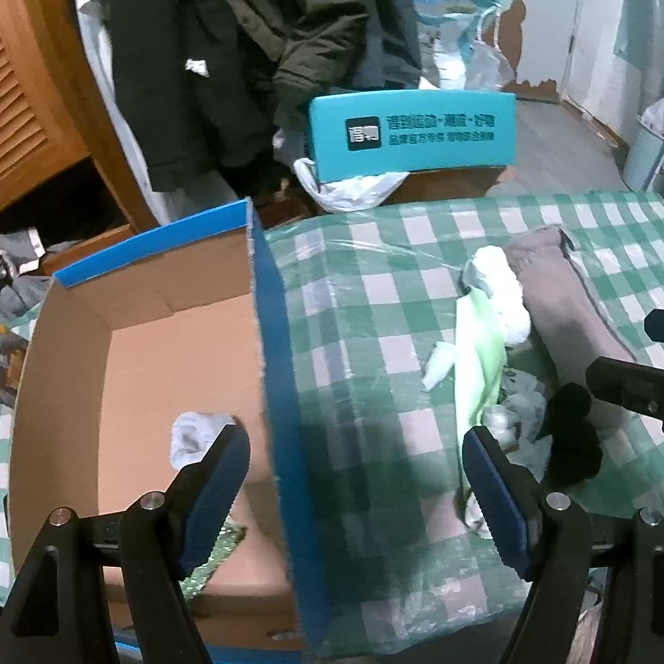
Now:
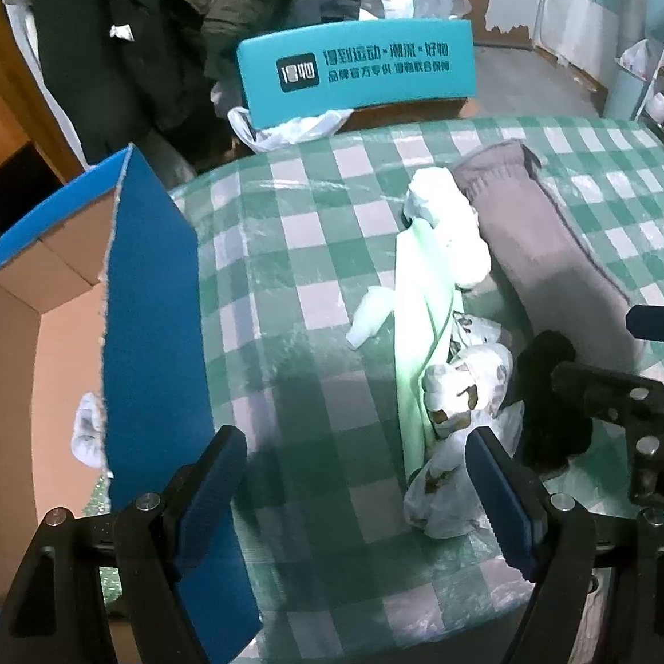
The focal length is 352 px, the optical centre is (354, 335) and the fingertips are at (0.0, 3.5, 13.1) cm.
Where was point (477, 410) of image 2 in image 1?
[521, 440]
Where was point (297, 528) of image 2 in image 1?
[377, 530]
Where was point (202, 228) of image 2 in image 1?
[288, 275]
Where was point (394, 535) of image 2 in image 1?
[454, 536]
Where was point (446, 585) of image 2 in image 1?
[490, 576]
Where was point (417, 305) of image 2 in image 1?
[473, 359]
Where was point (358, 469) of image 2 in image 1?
[426, 484]
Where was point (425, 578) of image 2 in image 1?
[474, 570]
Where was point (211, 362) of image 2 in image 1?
[304, 393]
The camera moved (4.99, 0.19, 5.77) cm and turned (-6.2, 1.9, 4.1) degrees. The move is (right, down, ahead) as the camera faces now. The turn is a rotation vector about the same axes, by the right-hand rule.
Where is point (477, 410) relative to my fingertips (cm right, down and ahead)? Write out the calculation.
In image 1: (521, 440)
Lens distortion: too large to triangulate
Depth by eye ≈ 16.9 cm
Right of the camera ≈ 6.3 cm
Down from the camera ≈ 3.8 cm
From the fingertips = (right, down, depth) − fingertips = (6.3, 3.8, 16.9) − (0.0, 3.5, 13.1) = (6.3, 0.3, 3.8) cm
Between the fingers? no
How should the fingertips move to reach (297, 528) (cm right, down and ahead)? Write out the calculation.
In image 1: (377, 530)
Lens distortion: too large to triangulate
Depth by eye ≈ 17.7 cm
Right of the camera ≈ -3.2 cm
Down from the camera ≈ 10.9 cm
From the fingertips = (right, down, depth) − fingertips = (-3.2, 10.9, 17.7) − (0.0, 3.5, 13.1) = (-3.2, 7.4, 4.6) cm
Between the fingers? no
